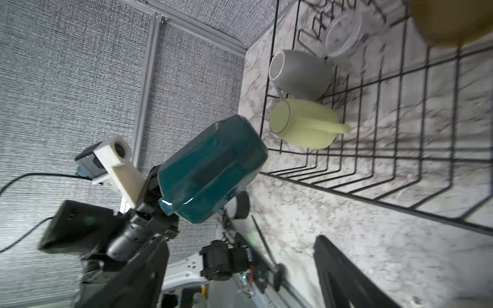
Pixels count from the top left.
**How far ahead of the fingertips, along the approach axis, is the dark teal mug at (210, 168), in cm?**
approximately 7.5 cm

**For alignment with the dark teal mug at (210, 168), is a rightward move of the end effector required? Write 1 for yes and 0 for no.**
0

